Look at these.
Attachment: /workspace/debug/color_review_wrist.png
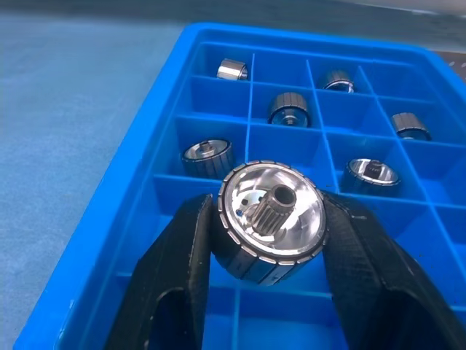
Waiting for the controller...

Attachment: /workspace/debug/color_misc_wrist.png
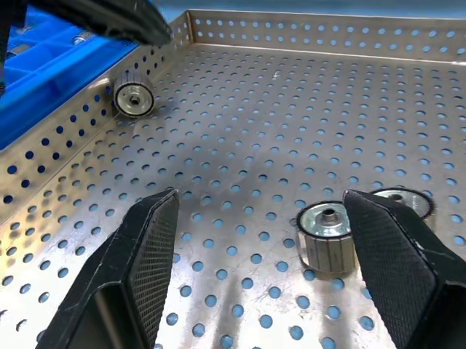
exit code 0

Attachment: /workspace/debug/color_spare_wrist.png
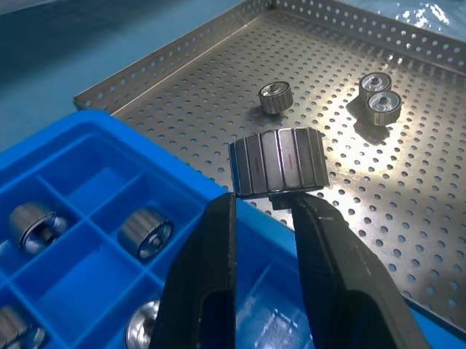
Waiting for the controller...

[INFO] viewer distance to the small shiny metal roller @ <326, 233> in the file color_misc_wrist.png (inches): 6
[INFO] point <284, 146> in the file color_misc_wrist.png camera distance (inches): 9
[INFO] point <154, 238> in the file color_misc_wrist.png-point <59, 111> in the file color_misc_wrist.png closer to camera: point <154, 238> in the file color_misc_wrist.png
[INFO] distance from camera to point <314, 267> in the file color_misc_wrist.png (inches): 6
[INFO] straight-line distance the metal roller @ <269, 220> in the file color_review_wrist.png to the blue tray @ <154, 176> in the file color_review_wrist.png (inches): 3
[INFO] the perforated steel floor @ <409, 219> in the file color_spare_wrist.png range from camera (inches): 10
